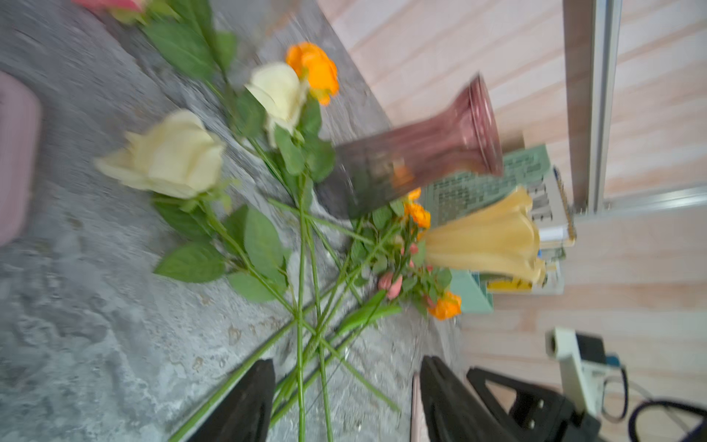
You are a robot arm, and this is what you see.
Question: what in-plane offset gets the end effector aligned with the orange rose near 310,62 in the wrist cam view
I need it in inches. Reply in plain English.
Answer: Shift it 1.8 in to the left and 4.7 in up.

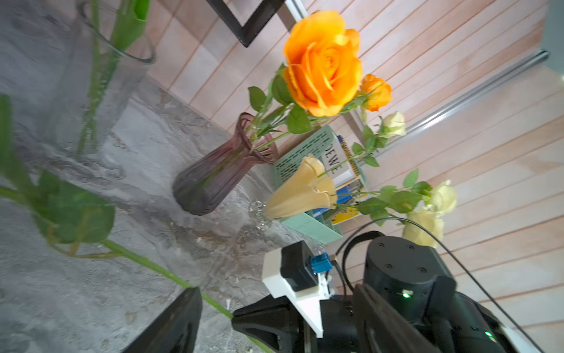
Question: what in-plane offset gets the end effector aligned with the marble in the wrist cam view
I need it in inches. Reply in plain English.
Answer: Shift it 9.5 in to the left and 5.6 in down.

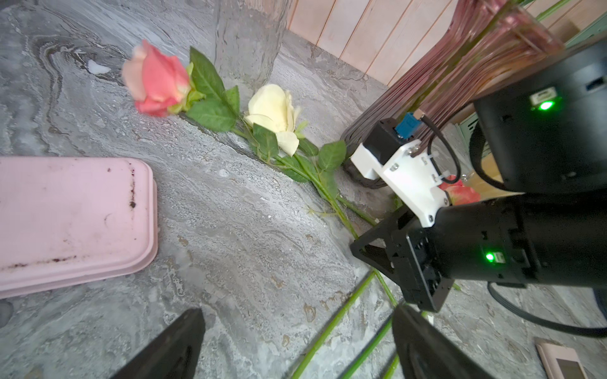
Question: what in-plane offset gets the end effector aligned with the pink case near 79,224 in the wrist cam view
I need it in inches. Reply in plain English.
Answer: Shift it 6.1 in to the left and 0.1 in up.

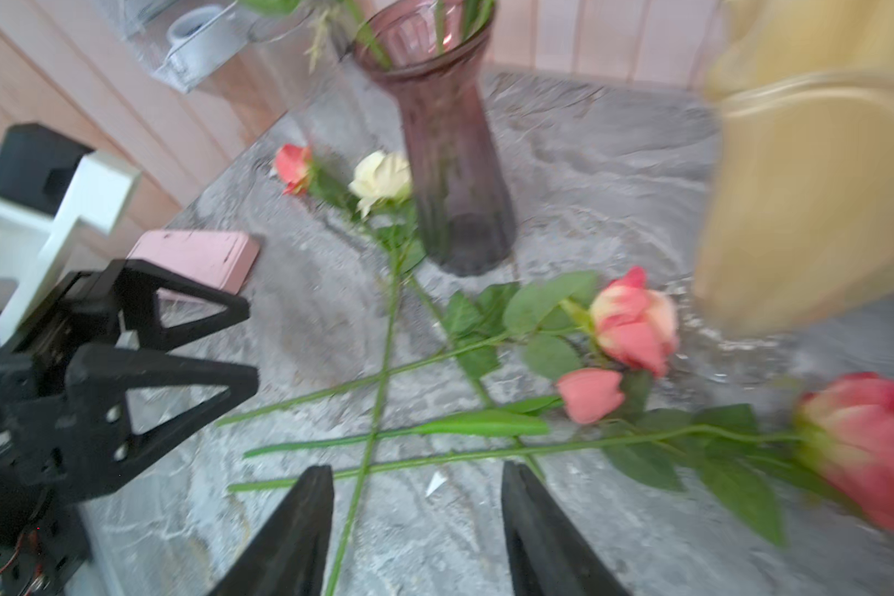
Question: what in-plane offset gets the end effector aligned with the purple vase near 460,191 in the wrist cam view
I need it in inches. Reply in plain English.
Answer: Shift it 1.2 in to the right and 0.3 in up.

